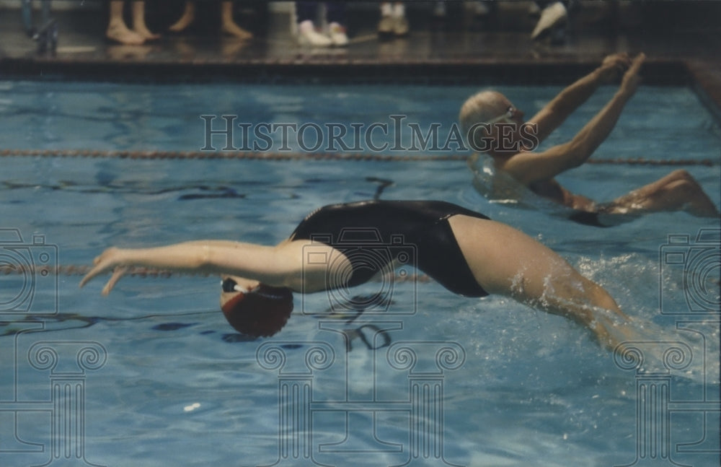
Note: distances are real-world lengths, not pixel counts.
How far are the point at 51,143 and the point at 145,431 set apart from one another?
649cm

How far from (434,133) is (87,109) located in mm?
2766

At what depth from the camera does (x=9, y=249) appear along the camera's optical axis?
8.73 meters

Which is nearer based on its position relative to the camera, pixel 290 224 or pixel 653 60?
pixel 290 224

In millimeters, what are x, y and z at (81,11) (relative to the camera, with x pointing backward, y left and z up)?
(-21234, 3096, 2461)

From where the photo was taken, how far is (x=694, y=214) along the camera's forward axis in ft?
27.9

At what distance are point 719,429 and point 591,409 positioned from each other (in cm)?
47

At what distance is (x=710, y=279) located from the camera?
7.74m

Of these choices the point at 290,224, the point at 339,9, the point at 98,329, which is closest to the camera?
the point at 98,329

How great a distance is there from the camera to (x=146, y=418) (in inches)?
243

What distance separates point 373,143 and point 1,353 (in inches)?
227

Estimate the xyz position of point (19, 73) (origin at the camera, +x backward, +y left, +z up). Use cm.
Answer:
(-1537, 273, 128)

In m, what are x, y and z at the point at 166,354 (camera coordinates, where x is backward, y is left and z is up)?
(-6.98, 0.71, -0.44)

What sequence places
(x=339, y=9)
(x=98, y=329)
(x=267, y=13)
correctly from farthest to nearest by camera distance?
(x=267, y=13) → (x=339, y=9) → (x=98, y=329)

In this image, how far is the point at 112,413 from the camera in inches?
245

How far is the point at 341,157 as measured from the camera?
11695mm

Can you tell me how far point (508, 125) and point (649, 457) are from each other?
2574 millimetres

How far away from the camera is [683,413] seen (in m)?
6.08

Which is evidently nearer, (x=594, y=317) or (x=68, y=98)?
(x=594, y=317)

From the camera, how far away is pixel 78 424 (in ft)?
19.9

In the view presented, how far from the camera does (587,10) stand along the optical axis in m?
19.6

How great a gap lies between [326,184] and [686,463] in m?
5.37

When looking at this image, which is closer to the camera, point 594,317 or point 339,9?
point 594,317
